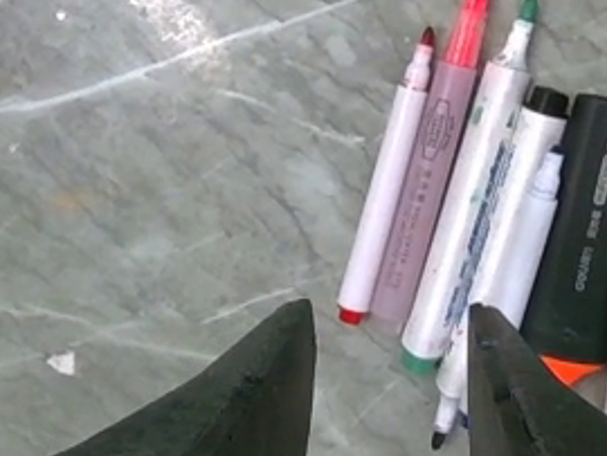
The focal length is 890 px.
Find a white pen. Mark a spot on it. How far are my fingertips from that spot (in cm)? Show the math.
Where the fingertips would meet: at (385, 325), depth: about 14.9 cm
White pen: at (408, 106), depth: about 24.4 cm
Forward = object depth - fingertip depth = 24.4 - 14.9 = 9.5 cm
Right of the fingertips: about 0.3 cm
Down from the fingertips: about -4.8 cm
Total distance = sqrt(forward^2 + right^2 + down^2) = sqrt(9.5^2 + 0.3^2 + (-4.8)^2) = 10.6 cm
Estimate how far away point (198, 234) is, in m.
0.27
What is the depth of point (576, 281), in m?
0.24
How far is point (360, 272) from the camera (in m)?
0.25
